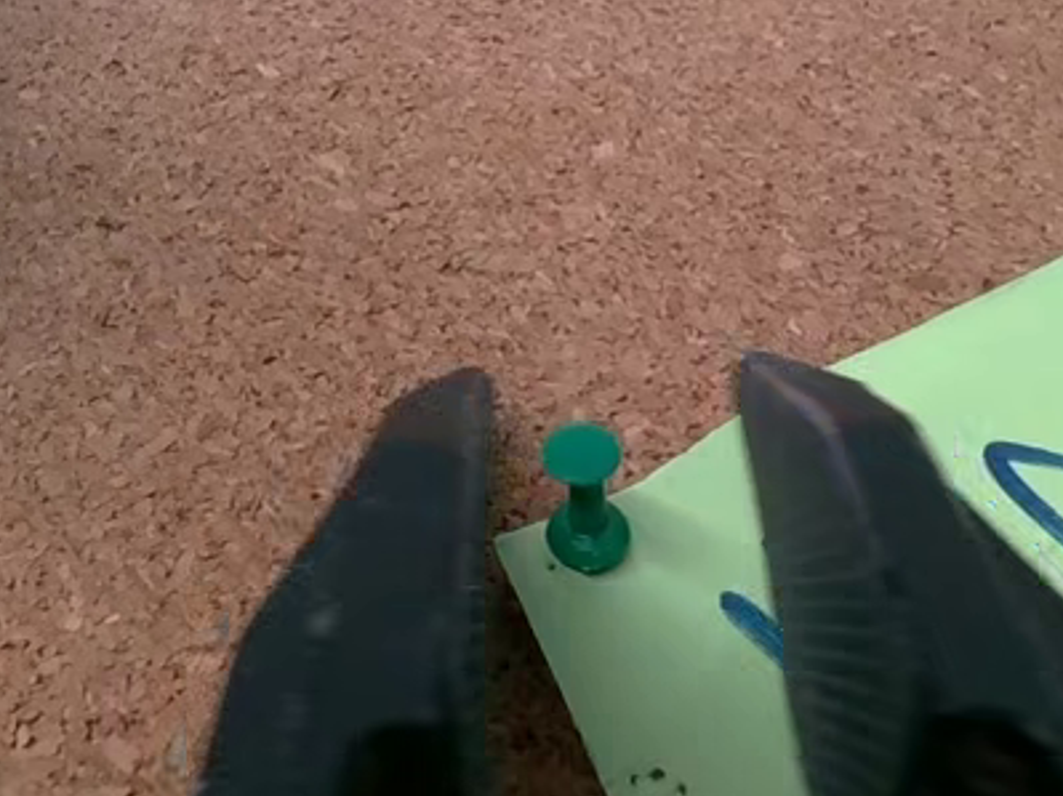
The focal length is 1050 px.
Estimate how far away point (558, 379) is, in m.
0.114
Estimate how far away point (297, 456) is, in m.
0.110
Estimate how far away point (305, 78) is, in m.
0.155
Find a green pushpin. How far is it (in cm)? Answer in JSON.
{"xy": [582, 496], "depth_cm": 9.3}
